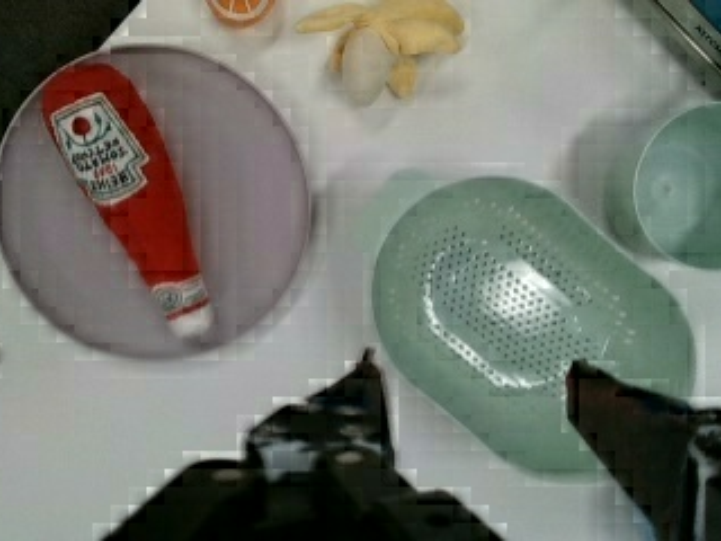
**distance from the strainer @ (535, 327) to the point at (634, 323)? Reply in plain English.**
I get 7.1 cm.

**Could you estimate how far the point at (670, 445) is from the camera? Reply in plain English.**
13.4 cm, roughly.

